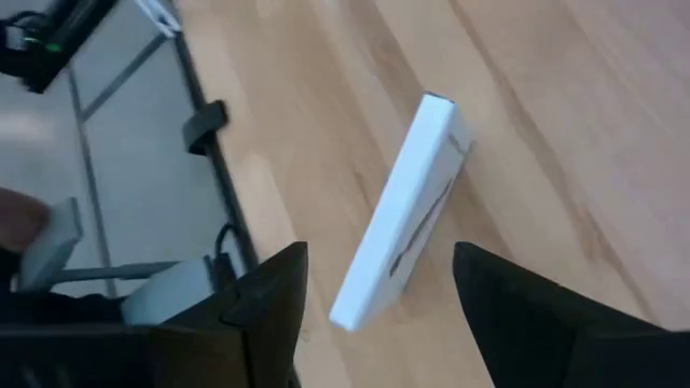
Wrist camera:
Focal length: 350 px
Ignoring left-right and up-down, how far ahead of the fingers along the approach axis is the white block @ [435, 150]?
The forward distance from the fingertips along the gripper's axis to the white block @ [435, 150] is 5.5 cm.
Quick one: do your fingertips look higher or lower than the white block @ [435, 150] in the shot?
The fingertips are lower in the shot.
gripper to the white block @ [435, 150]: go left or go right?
To reach the white block @ [435, 150], the hand has to go right.
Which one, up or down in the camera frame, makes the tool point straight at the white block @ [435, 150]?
To point straight at the white block @ [435, 150], the robot's hand shifts in its camera picture up.
